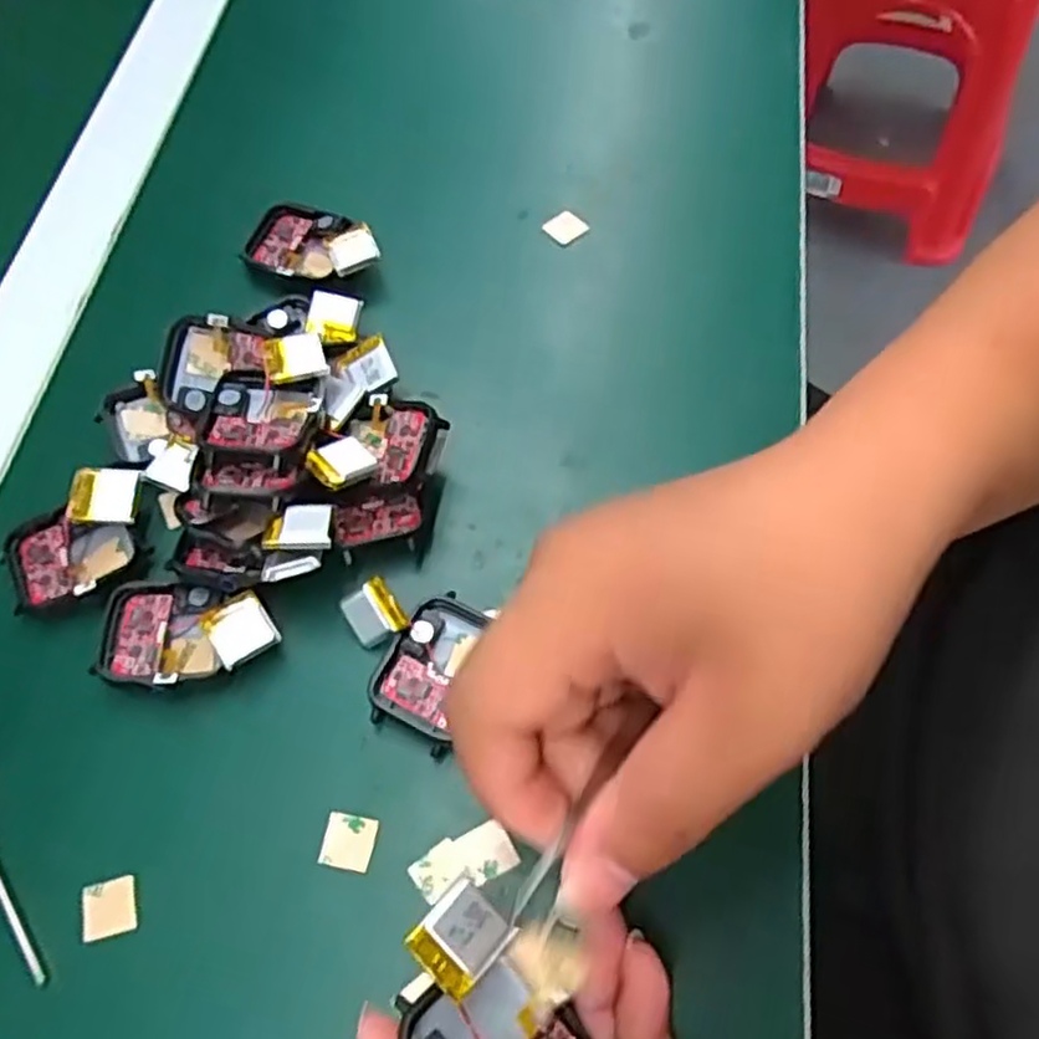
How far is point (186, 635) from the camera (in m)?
0.281
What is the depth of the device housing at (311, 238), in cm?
36.4
